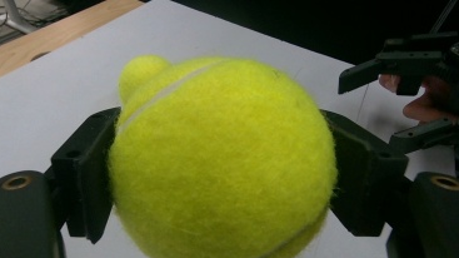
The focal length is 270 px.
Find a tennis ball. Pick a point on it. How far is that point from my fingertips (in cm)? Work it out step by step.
Where the fingertips would meet: at (208, 138), depth ~ 10.8 cm
Tennis ball: at (223, 160), depth ~ 7.1 cm
Forward = object depth - fingertip depth = 7.1 - 10.8 = -3.7 cm
Right of the fingertips ~ 0.2 cm
Down from the fingertips ~ 0.7 cm
Total distance = sqrt(forward**2 + right**2 + down**2) = sqrt((-3.7)**2 + 0.2**2 + 0.7**2) = 3.8 cm
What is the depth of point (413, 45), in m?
0.270
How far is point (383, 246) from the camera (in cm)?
23.0
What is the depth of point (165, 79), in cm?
8.1
